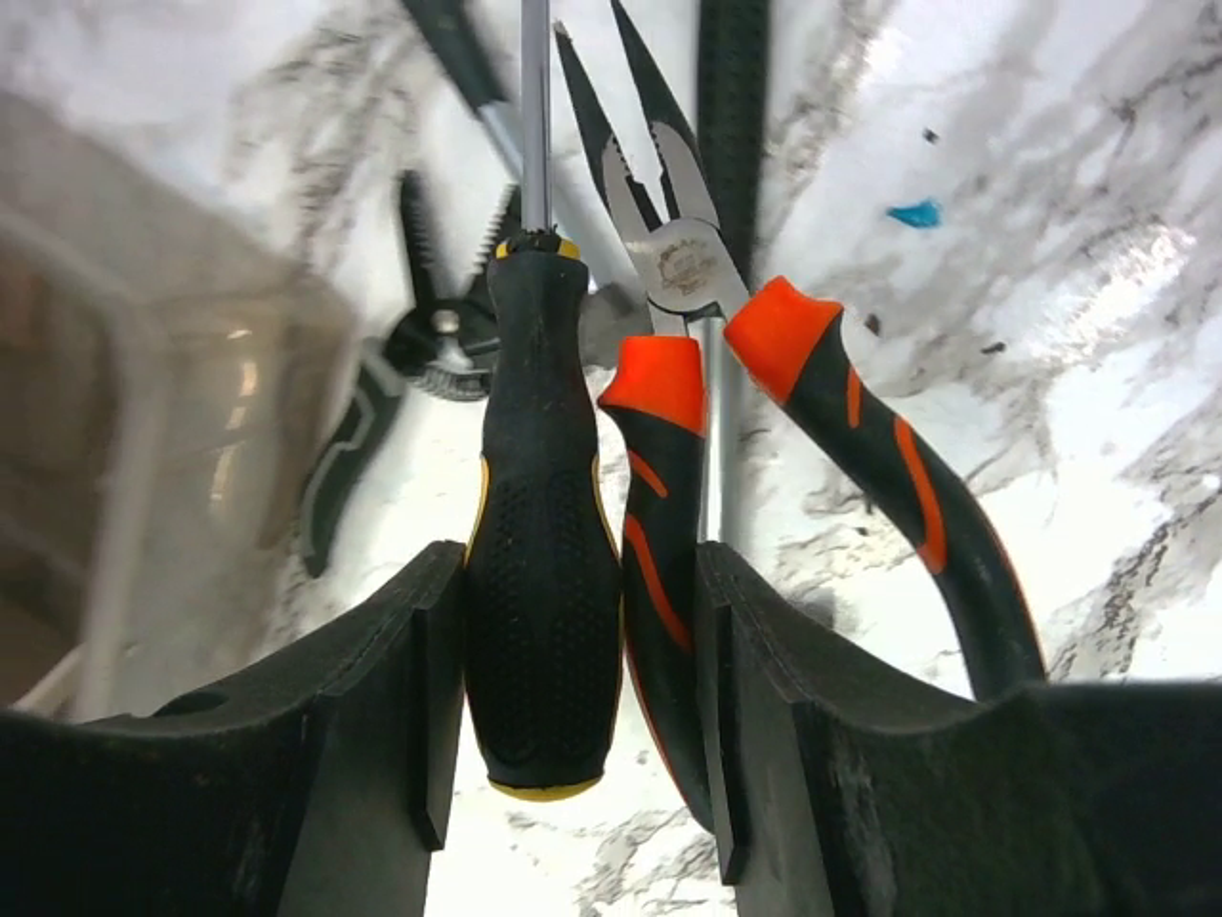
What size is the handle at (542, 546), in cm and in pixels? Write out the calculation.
True span ≈ 9.8 cm
Edges: (542, 234), (542, 799)
Apparent span = 799 - 234 = 565 px
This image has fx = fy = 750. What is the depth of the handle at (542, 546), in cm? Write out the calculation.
Distance = focal length × true span / apparent span = 750 × 9.8 / 565 = 13.0 cm
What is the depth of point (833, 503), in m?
0.239
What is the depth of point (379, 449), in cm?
28.6
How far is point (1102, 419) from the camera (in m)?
0.210
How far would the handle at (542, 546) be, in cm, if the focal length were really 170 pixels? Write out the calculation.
Distance = focal length × true span / apparent span = 170 × 9.8 / 565 = 2.9 cm
